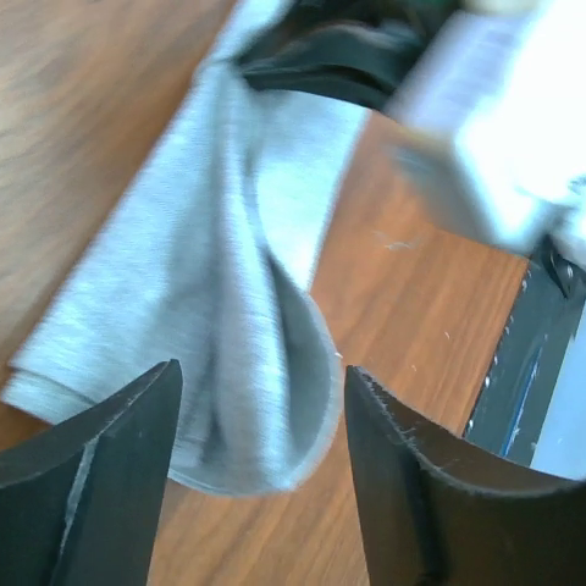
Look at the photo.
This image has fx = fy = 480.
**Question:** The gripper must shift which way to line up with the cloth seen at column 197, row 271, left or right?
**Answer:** left

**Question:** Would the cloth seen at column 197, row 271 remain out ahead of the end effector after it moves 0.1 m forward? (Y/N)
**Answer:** N

